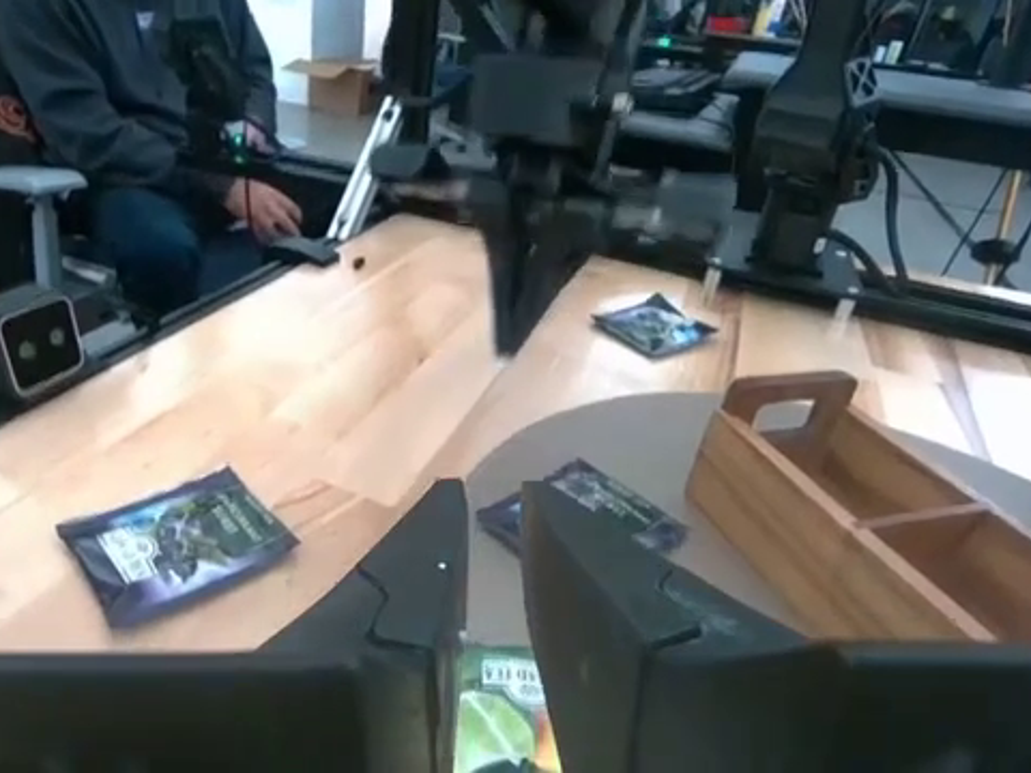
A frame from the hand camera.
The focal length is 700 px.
[request] Would the centre of the photo get closer to the wooden tray at (892, 557) if the wooden tray at (892, 557) were nudged slightly rightward?
[reply] no
[request] Pulling the dark tea packet at (170, 548) to centre it in the picture: is the leading edge its left or right side?
[reply] right
